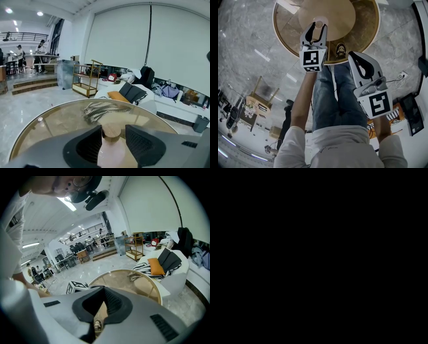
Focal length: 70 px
Q: I'm wondering how far pixel (x=134, y=91) is from pixel (x=121, y=51).
a. 1.98 metres
b. 1.01 metres
A: b
Q: Figure out whether pixel (x=121, y=63) or pixel (x=73, y=51) is nearer the camera.
a. pixel (x=73, y=51)
b. pixel (x=121, y=63)
A: b
Q: I'm wondering how far pixel (x=125, y=68) is from pixel (x=163, y=127).
a. 0.86 metres
b. 1.45 metres
A: b
